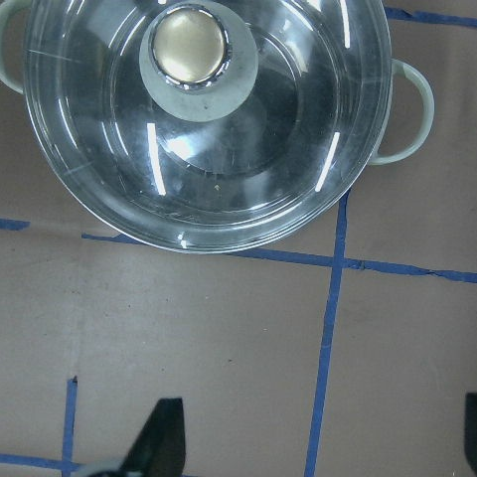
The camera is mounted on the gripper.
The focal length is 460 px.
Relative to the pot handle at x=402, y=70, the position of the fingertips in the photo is lower.
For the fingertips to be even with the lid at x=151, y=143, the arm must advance 0.25 m.
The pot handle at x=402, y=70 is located 0.24 m from the end effector's fingertips.
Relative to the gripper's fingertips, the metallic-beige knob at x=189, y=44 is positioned 0.06 m left, 0.15 m up and 0.10 m forward.
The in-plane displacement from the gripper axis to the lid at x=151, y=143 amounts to 0.13 m left and 0.11 m up.
